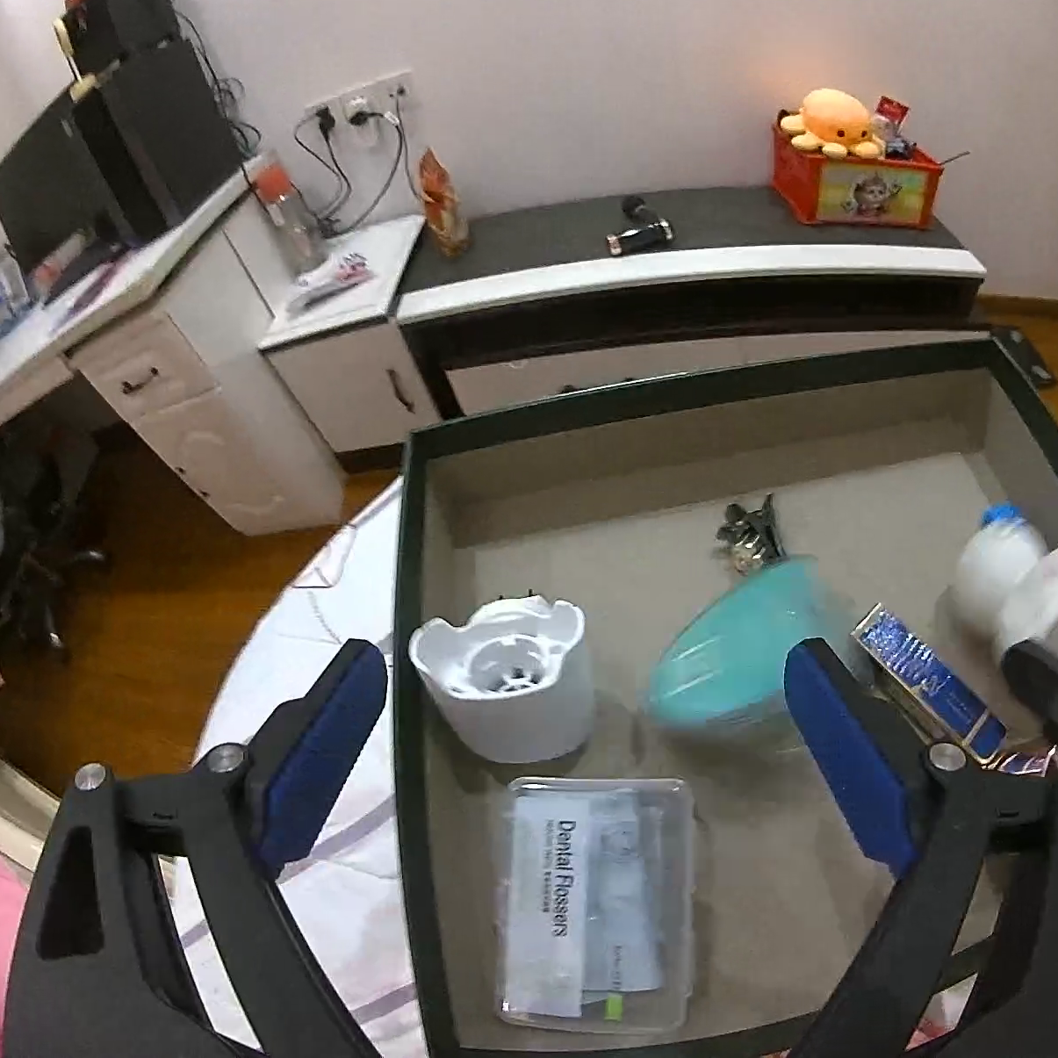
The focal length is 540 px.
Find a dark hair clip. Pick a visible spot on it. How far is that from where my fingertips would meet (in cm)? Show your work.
Where the fingertips would meet: at (579, 635), depth ~ 13.1 cm
Dark hair clip: at (749, 532), depth ~ 21.3 cm
Ahead = object depth - fingertip depth = 21.3 - 13.1 = 8.2 cm
Right of the fingertips ~ 6.9 cm
Down from the fingertips ~ -1.9 cm
Total distance = sqrt(ahead**2 + right**2 + down**2) = sqrt(8.2**2 + 6.9**2 + (-1.9)**2) = 10.9 cm
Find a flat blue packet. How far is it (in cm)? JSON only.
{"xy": [931, 684], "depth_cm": 15.9}
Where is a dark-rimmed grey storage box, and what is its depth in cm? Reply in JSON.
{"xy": [418, 619], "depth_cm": 18.0}
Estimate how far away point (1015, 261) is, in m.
1.127
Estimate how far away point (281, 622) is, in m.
0.236
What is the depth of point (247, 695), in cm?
21.4
